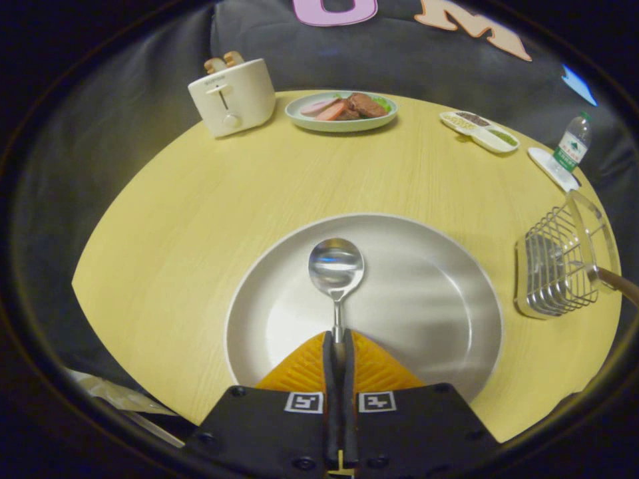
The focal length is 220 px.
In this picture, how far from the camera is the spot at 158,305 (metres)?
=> 0.199m
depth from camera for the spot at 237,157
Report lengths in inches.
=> 13.0in
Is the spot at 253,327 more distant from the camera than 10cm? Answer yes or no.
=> Yes
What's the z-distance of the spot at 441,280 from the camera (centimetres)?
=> 16.5cm
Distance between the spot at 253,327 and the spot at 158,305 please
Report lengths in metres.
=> 0.148m
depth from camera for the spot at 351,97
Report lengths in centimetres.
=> 34.3cm
